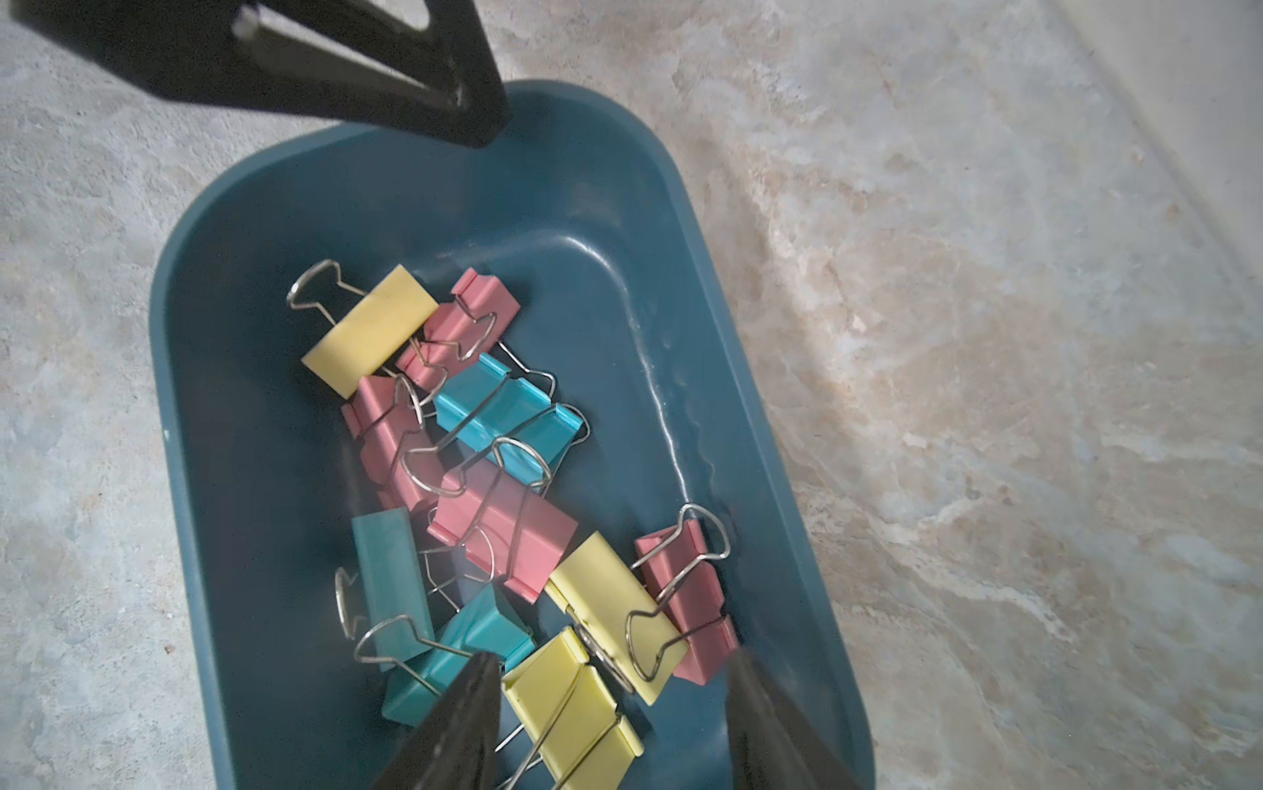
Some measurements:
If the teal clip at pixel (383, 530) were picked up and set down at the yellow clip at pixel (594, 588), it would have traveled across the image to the right.
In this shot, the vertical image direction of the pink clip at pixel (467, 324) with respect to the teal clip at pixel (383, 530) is up.
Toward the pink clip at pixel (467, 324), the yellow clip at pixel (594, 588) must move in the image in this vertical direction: up.
